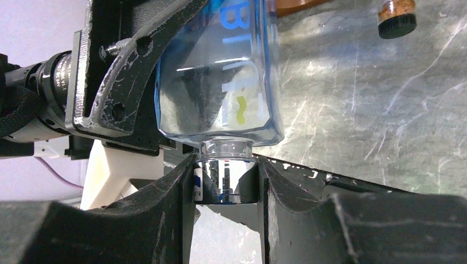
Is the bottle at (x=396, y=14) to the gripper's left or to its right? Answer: right
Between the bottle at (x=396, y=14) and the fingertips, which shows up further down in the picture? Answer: the fingertips
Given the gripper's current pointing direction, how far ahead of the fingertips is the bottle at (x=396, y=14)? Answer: around 128 mm
